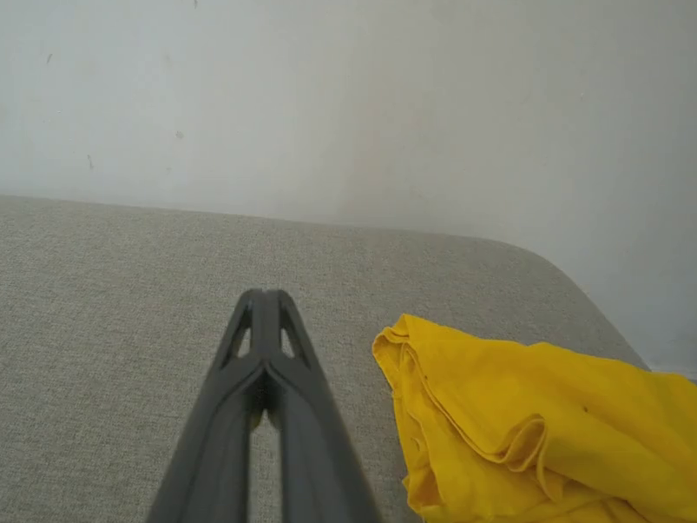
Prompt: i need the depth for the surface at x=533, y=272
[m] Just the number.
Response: 0.466

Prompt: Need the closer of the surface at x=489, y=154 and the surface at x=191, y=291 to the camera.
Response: surface at x=191, y=291

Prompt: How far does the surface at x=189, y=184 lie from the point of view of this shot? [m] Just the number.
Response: 0.552

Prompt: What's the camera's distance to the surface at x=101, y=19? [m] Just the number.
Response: 0.426

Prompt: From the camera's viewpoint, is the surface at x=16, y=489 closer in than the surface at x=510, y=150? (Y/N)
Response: Y

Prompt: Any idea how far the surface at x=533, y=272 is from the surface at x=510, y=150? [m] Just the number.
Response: 0.174

